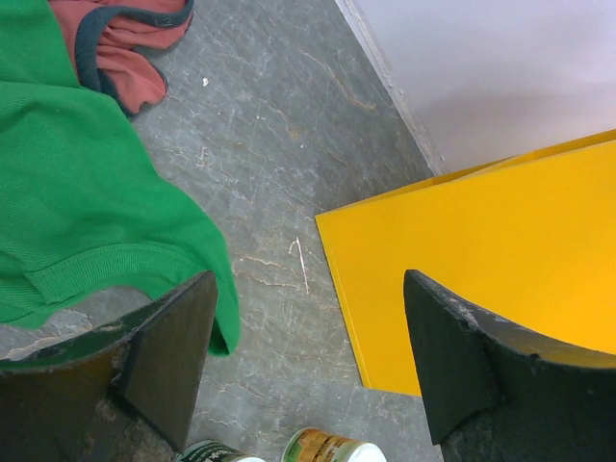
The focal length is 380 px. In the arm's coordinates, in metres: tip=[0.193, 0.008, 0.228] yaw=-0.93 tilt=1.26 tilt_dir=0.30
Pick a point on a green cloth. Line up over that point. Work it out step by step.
Green cloth: pixel (92, 221)
Going straight down, the gripper lands at: (110, 301)
Error right in the image ~ -0.030 m
Error up in the image ~ 0.054 m
Image right, in the arm's axes = (cos(yaw), sin(yaw)) = (cos(-0.93), sin(-0.93)) = (0.598, -0.802)
Image up, in the arm's axes = (-sin(yaw), cos(yaw)) = (0.802, 0.598)
Move = error right * image right + error up * image up = -0.030 * (0.598, -0.802) + 0.054 * (0.802, 0.598) = (0.025, 0.056) m
New position = tip + move = (0.193, 0.008) + (0.025, 0.056) = (0.218, 0.064) m
Distance to move = sqrt(0.025**2 + 0.056**2) = 0.061 m
Lined up already (within 0.02 m)? 0.061 >= 0.02, so no
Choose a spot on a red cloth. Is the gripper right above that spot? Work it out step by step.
Red cloth: pixel (140, 84)
Going straight down, the gripper lands at: (110, 301)
Error right in the image ~ -0.009 m, after correcting for the viewing angle (in raw pixels, the point is right of the landing spot)
Error up in the image ~ 0.175 m
Image right, in the arm's axes = (cos(yaw), sin(yaw)) = (cos(-0.93), sin(-0.93)) = (0.598, -0.802)
Image up, in the arm's axes = (-sin(yaw), cos(yaw)) = (0.802, 0.598)
Move = error right * image right + error up * image up = -0.009 * (0.598, -0.802) + 0.175 * (0.802, 0.598) = (0.135, 0.112) m
New position = tip + move = (0.193, 0.008) + (0.135, 0.112) = (0.328, 0.120) m
Distance to move = sqrt(0.135**2 + 0.112**2) = 0.175 m
Lined up (within 0.02 m)? 0.175 >= 0.02, so no
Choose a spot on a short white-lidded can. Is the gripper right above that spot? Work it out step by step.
Short white-lidded can: pixel (311, 445)
Going straight down, the gripper lands at: (110, 301)
Error right in the image ~ 0.197 m
Error up in the image ~ -0.142 m
Image right, in the arm's axes = (cos(yaw), sin(yaw)) = (cos(-0.93), sin(-0.93)) = (0.598, -0.802)
Image up, in the arm's axes = (-sin(yaw), cos(yaw)) = (0.802, 0.598)
Move = error right * image right + error up * image up = 0.197 * (0.598, -0.802) + (-0.142) * (0.802, 0.598) = (0.004, -0.243) m
New position = tip + move = (0.193, 0.008) + (0.004, -0.243) = (0.197, -0.235) m
Distance to move = sqrt(0.004**2 + (-0.243)**2) = 0.243 m
Lined up (within 0.02 m)? 0.243 >= 0.02, so no
